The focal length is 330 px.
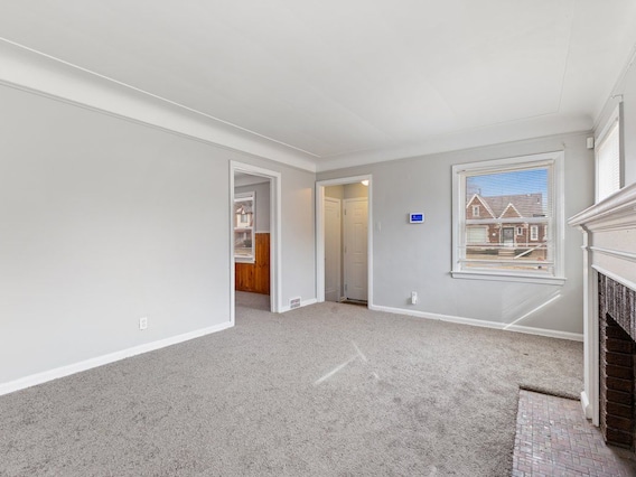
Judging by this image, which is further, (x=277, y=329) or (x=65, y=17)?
(x=277, y=329)

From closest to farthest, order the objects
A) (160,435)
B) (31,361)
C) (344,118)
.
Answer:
(160,435) < (31,361) < (344,118)

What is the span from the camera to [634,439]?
1780mm

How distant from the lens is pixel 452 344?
11.7 ft

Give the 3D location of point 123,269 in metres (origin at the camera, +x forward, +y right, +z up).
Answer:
(3.15, -1.88, -0.30)

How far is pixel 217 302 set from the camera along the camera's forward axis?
4080mm

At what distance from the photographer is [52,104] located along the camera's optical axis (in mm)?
2673

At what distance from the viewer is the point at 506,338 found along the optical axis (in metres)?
3.77

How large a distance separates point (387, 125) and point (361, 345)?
2.56m

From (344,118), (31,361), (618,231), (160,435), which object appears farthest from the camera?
(344,118)

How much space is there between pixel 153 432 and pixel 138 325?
1.58 meters

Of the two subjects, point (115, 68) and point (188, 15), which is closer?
point (188, 15)

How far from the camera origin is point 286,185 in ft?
17.0

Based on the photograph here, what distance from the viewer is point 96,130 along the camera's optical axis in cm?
295

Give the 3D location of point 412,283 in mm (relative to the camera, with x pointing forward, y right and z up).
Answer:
(4828, 1386, -665)

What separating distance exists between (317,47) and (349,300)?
502cm

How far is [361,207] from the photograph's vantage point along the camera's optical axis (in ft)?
21.2

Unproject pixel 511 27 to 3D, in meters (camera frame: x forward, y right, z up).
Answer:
(2.11, 1.23, 1.35)

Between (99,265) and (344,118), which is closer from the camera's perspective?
(99,265)

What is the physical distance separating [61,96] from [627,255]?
3837mm

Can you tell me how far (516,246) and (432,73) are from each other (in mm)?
2568

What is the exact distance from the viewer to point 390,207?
501 centimetres

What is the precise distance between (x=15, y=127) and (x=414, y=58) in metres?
3.09
